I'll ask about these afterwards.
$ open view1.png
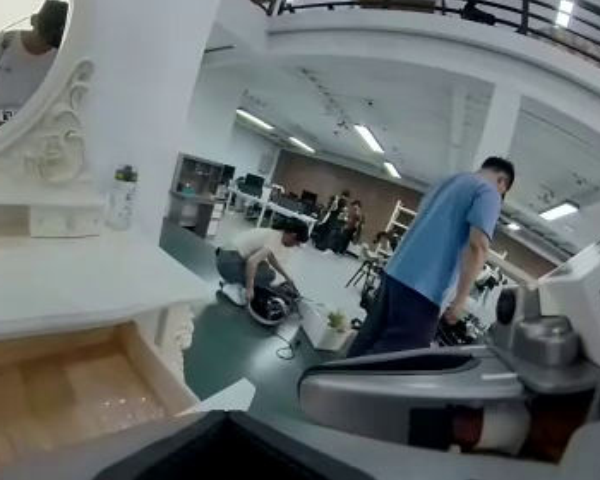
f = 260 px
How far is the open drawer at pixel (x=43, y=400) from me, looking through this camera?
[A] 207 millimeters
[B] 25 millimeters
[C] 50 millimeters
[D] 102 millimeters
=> [A] 207 millimeters
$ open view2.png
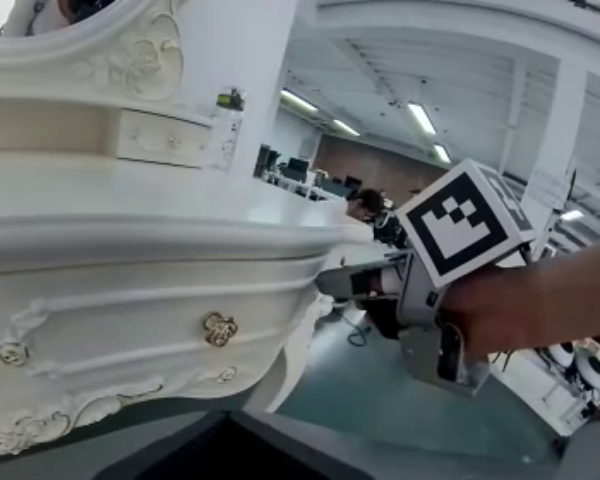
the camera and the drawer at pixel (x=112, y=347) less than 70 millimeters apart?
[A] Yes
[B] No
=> [B] No
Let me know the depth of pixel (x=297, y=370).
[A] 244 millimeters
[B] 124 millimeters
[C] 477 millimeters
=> [C] 477 millimeters
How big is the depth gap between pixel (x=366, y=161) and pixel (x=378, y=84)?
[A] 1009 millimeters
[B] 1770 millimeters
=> [B] 1770 millimeters
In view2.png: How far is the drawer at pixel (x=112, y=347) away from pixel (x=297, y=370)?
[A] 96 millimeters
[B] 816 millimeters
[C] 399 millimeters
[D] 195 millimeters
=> [C] 399 millimeters
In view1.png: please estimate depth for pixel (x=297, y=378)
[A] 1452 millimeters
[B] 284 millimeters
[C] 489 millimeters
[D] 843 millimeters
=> [A] 1452 millimeters
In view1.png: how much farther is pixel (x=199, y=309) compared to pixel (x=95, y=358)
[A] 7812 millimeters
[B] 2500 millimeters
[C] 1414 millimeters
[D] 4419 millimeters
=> [C] 1414 millimeters
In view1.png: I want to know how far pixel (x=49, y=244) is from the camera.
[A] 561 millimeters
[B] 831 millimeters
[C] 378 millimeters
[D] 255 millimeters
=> [C] 378 millimeters
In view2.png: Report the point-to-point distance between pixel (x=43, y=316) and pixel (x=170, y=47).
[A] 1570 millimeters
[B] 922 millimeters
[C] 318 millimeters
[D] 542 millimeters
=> [D] 542 millimeters
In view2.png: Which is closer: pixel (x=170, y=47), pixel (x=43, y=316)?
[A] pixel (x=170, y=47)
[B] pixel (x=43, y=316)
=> [B] pixel (x=43, y=316)
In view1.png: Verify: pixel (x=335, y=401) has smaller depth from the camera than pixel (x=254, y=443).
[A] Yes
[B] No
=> [B] No
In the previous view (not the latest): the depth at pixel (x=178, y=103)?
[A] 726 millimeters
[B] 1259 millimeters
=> [A] 726 millimeters
